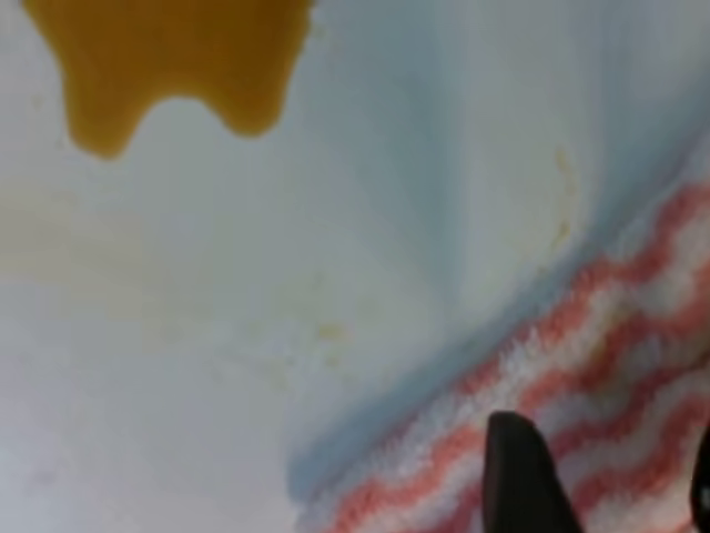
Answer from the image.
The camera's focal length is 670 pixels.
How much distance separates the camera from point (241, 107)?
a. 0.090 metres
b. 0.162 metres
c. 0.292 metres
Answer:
b. 0.162 metres
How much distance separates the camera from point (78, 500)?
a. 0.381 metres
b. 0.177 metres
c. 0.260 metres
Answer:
b. 0.177 metres
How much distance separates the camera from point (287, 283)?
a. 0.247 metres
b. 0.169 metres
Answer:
b. 0.169 metres
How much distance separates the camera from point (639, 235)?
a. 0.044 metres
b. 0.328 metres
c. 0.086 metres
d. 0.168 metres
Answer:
d. 0.168 metres
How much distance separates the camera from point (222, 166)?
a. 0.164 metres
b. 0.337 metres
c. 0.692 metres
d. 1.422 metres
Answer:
a. 0.164 metres
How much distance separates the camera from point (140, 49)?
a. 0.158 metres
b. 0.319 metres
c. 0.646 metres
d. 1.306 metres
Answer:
a. 0.158 metres
